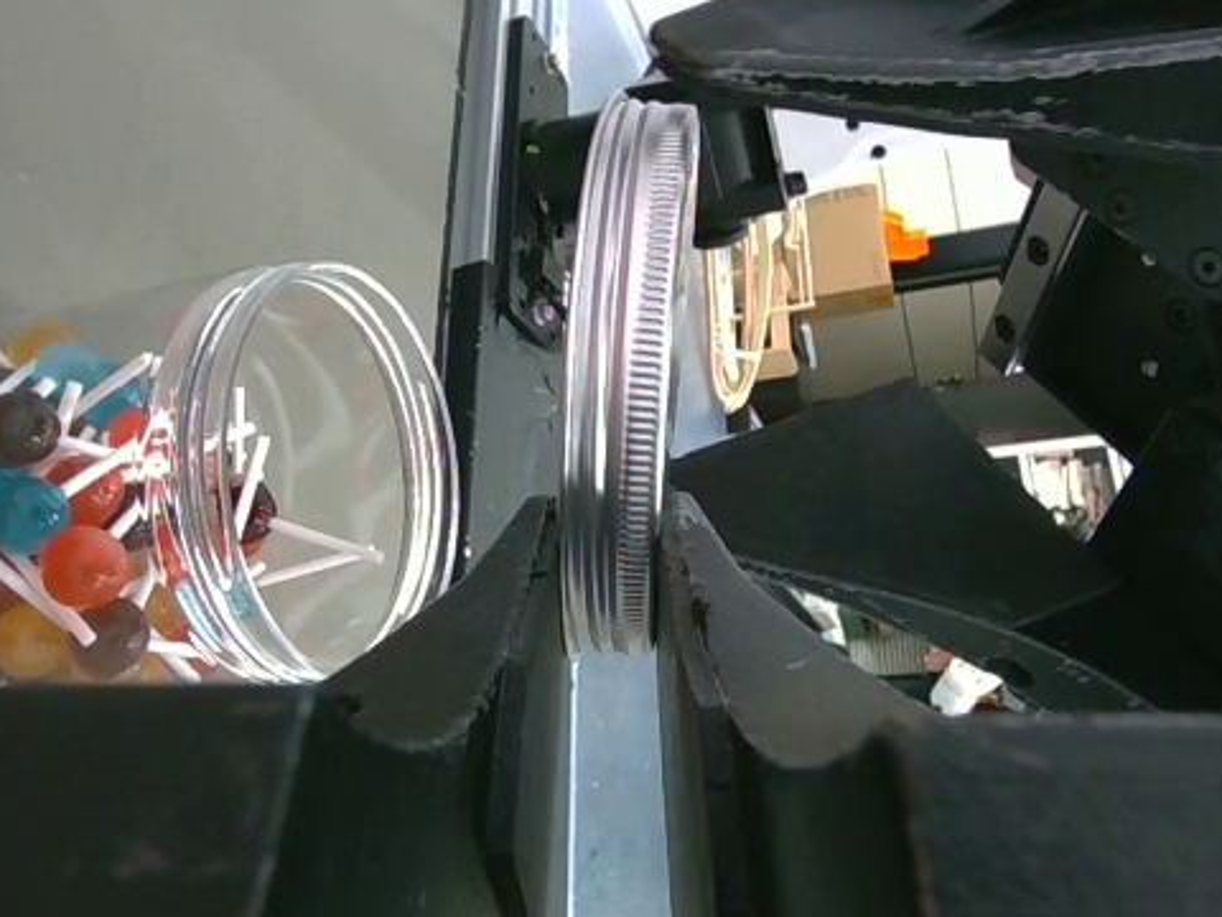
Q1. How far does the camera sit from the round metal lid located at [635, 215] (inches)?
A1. Maybe 4.7 inches.

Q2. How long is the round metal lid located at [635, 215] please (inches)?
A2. 2.9 inches or so.

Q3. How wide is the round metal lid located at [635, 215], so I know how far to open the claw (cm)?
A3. That'd be about 1.2 centimeters.

